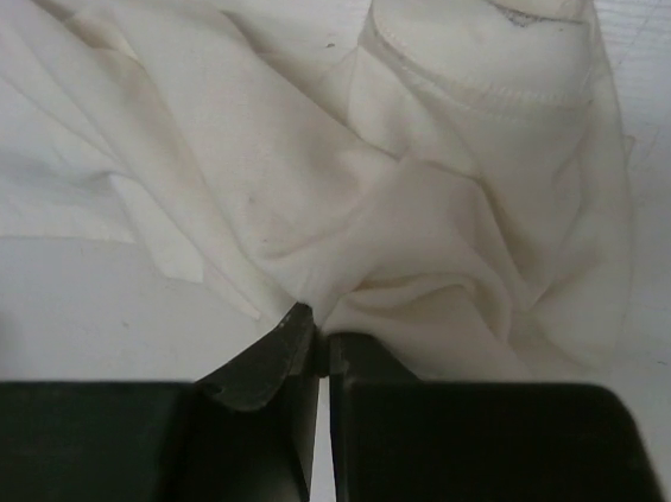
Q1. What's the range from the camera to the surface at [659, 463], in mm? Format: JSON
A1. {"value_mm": 206}

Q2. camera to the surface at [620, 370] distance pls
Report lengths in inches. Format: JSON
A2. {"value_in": 7.8}

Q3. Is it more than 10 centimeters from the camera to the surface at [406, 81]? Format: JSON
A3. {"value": true}

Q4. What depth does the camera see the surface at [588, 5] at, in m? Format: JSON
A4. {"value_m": 0.155}

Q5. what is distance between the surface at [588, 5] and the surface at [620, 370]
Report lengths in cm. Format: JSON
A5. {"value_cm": 14.8}

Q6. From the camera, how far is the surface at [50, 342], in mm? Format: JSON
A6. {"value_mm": 346}

